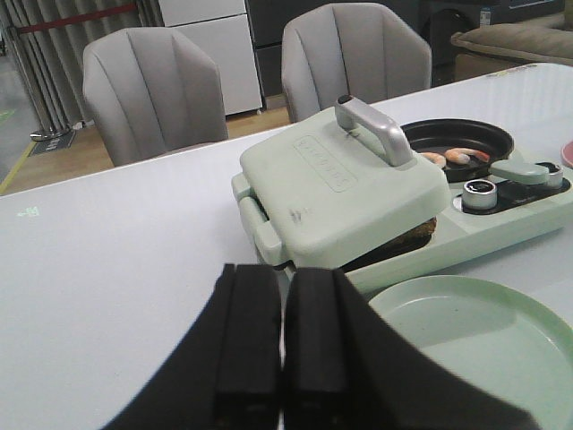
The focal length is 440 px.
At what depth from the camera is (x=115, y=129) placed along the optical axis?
154.0cm

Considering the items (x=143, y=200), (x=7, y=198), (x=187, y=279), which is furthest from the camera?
(x=7, y=198)

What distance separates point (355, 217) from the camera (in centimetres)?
39.9

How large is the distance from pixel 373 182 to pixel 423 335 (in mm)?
147

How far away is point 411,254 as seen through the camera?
422 mm

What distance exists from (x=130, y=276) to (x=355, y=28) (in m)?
1.136

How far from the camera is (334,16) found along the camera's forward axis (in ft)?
4.626

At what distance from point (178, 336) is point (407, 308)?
0.756 feet

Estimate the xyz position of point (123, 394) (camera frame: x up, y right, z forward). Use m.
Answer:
(-0.178, -0.147, 0.395)

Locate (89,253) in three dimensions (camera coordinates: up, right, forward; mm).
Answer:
(-80, -275, 613)

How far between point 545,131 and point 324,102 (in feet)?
2.535

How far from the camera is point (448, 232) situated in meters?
0.439

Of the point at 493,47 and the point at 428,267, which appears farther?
the point at 493,47

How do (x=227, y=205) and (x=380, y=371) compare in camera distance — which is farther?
(x=227, y=205)

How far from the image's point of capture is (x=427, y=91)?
1012mm

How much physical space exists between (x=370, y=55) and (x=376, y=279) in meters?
1.134

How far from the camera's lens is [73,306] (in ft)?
1.684

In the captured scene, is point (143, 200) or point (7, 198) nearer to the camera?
point (143, 200)

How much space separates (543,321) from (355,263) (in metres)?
0.166

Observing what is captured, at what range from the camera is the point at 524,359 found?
363mm

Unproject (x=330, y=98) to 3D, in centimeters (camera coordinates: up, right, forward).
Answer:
(31.6, 14.2, 143.1)

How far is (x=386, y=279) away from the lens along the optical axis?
0.428m

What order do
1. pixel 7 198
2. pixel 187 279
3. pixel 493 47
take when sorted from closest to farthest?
pixel 187 279, pixel 7 198, pixel 493 47
